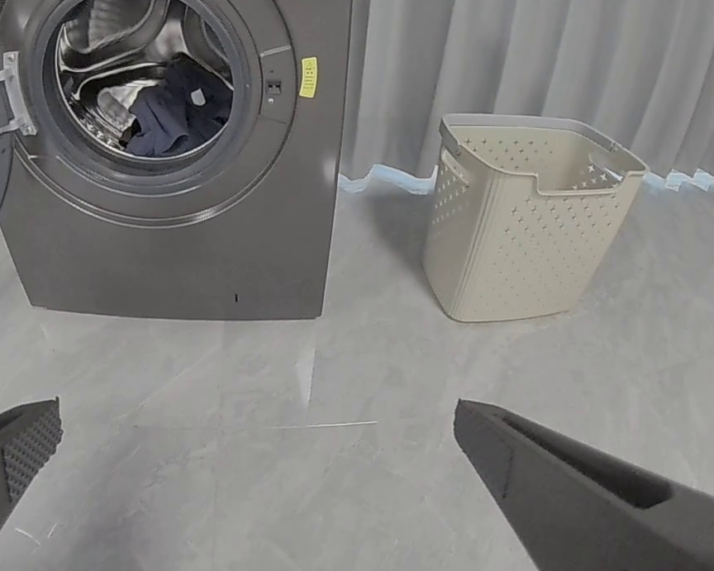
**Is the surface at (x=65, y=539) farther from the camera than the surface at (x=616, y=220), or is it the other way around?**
surface at (x=616, y=220)

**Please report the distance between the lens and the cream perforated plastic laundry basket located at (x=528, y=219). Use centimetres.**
73.7

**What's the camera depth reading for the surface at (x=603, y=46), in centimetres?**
115.2

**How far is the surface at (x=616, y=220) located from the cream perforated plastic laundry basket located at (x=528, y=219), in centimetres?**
22.6

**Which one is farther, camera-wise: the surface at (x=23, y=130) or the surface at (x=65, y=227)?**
surface at (x=65, y=227)

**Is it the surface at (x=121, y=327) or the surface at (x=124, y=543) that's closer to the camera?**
surface at (x=124, y=543)

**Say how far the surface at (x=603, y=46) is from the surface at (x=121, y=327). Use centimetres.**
153.0

